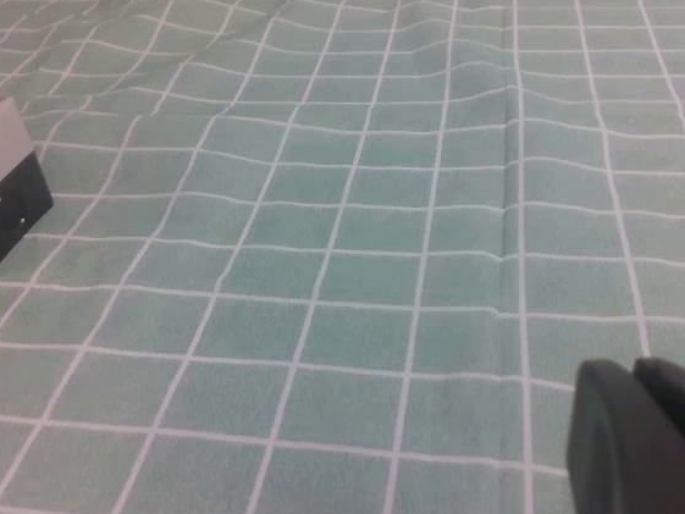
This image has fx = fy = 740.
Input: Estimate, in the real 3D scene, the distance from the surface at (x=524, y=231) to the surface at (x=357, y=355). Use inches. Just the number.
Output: 4.6
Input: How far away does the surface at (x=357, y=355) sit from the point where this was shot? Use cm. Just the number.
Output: 31.4
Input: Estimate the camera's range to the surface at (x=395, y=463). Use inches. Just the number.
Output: 10.6
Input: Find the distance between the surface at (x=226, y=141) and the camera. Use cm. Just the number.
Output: 46.4
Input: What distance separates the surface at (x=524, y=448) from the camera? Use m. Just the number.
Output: 0.270
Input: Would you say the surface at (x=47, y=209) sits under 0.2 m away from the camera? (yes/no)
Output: no
